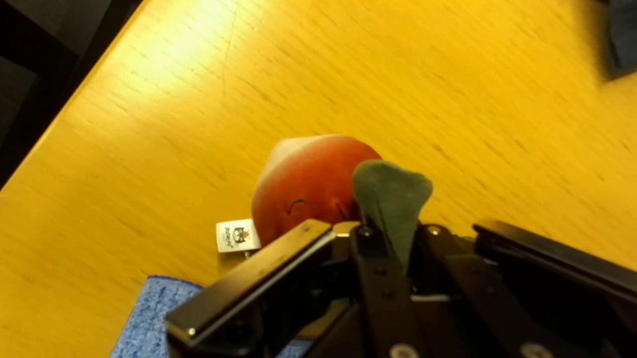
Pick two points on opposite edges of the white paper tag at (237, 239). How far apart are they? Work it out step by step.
Actual size ≈ 2.0 cm
Edge pixels: (235, 220), (239, 251)
Apparent size = √((239 − 235)² + (251 − 220)²) = 31 px
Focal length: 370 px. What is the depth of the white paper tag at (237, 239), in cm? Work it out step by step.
Distance = focal length × actual size / apparent size = 370 × 2.0 / 31 = 23.9 cm
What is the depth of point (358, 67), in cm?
24.8
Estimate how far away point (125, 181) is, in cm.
21.9
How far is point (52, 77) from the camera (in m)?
0.788
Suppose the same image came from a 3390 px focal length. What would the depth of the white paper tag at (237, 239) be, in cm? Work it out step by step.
Distance = focal length × actual size / apparent size = 3390 × 2.0 / 31 = 218.7 cm
